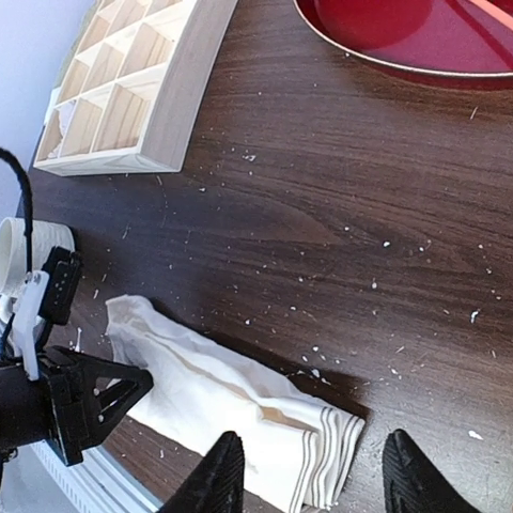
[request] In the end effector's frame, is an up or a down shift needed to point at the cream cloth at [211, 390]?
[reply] down
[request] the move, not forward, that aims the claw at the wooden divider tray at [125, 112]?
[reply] left: 192 millimeters, then up: 93 millimeters
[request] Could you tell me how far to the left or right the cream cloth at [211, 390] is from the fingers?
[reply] left: 68 millimeters
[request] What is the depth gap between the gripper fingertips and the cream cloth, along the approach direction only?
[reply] 114 millimeters
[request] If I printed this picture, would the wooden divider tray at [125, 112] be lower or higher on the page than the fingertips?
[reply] higher
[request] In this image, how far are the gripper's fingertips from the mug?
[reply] 379 millimeters
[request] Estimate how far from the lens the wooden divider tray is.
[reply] 329 millimeters
